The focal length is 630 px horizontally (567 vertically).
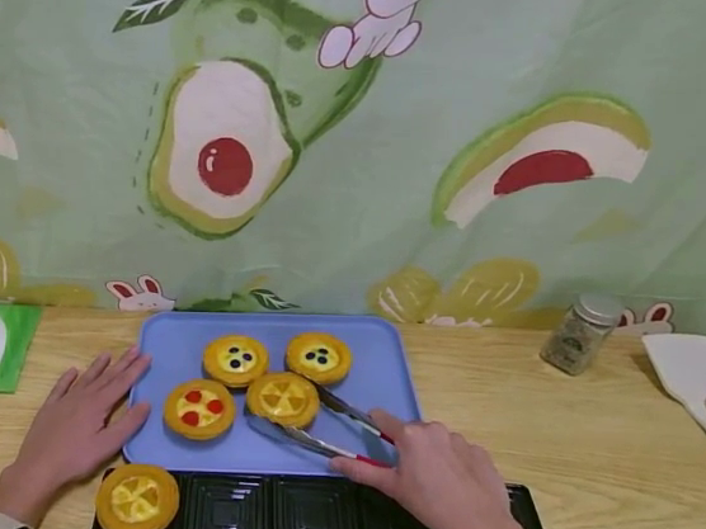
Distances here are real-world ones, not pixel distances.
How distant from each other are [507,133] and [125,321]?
1.570 feet

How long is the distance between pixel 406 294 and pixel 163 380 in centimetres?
29.9

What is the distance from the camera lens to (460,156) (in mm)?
586

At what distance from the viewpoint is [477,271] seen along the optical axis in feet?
2.440

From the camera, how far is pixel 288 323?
745mm

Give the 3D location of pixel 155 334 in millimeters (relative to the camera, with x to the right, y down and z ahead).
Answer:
(-231, 93, 715)

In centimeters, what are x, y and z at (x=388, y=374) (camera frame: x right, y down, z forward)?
(3.4, 13.2, 71.1)

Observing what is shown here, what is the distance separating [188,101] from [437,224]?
291mm

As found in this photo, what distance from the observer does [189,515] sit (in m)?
0.565

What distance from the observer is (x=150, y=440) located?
60.7cm

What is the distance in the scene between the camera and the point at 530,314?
0.798 meters

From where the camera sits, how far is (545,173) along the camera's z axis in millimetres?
629

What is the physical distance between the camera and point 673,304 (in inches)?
31.35

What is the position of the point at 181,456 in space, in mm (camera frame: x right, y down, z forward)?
(-166, 210, 602)

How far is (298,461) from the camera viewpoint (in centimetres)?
62.1

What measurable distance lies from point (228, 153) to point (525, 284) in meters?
0.384
